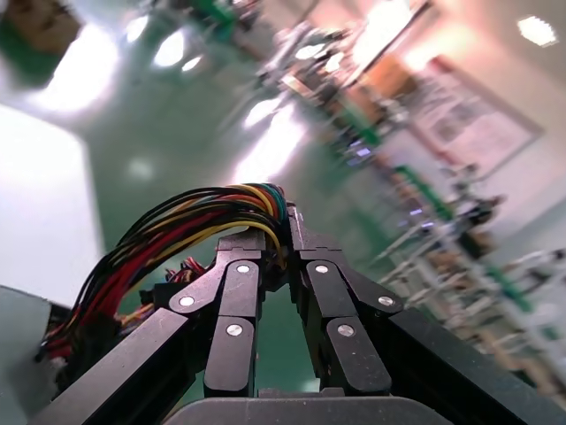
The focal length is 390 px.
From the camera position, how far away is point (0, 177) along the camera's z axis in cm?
66.9

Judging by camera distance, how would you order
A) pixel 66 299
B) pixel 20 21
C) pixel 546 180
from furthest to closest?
pixel 546 180 > pixel 20 21 > pixel 66 299

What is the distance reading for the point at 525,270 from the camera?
6443 millimetres

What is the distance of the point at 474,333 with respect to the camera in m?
3.89

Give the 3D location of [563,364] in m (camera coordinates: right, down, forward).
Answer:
(2.357, 1.282, 3.425)

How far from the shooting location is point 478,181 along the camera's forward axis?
838.0cm

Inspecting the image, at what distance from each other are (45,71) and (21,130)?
1.97 metres

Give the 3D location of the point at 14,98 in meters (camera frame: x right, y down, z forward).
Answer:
(-1.455, -0.618, 1.965)

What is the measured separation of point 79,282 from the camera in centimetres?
64.8

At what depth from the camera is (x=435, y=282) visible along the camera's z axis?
156.36 inches

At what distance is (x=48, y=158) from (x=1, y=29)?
223.1cm

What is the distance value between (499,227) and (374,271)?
5062 millimetres

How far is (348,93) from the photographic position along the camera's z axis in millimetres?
8585

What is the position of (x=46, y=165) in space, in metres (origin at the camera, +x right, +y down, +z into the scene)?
(-0.499, -0.100, 0.772)

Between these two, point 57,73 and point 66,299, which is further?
point 57,73

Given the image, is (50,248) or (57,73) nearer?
(50,248)

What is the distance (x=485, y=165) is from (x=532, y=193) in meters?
1.00

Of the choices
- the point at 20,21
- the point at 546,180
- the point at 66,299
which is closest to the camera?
the point at 66,299

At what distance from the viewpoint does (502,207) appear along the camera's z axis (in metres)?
8.16

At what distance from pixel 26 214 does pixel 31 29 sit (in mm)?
2235

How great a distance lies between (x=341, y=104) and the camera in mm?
8547

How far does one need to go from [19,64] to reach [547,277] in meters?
7.28
